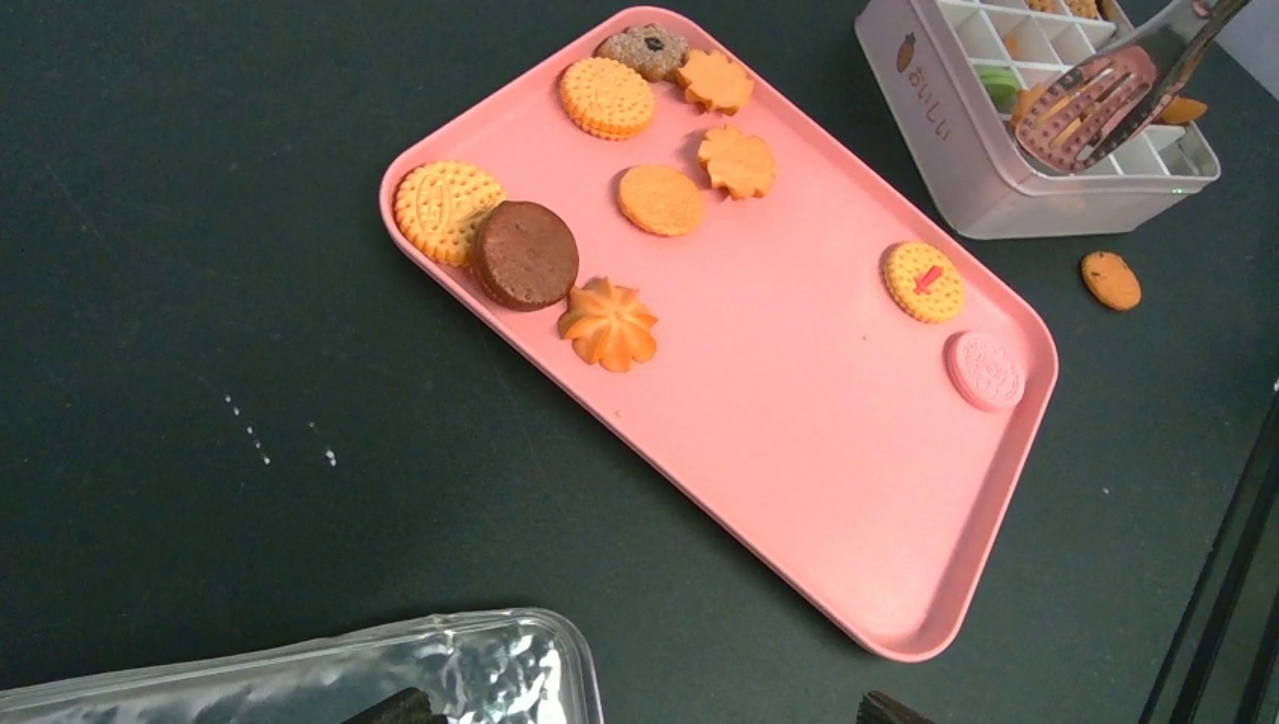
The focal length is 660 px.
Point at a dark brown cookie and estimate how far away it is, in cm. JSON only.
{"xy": [525, 245], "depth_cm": 26.1}
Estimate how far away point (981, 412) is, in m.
0.335
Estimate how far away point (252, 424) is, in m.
0.229
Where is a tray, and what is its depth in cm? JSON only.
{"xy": [792, 411], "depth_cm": 29.9}
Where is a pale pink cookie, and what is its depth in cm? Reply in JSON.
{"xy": [984, 370], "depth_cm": 33.8}
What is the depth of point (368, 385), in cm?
24.7
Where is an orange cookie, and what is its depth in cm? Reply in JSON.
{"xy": [712, 79], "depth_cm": 35.0}
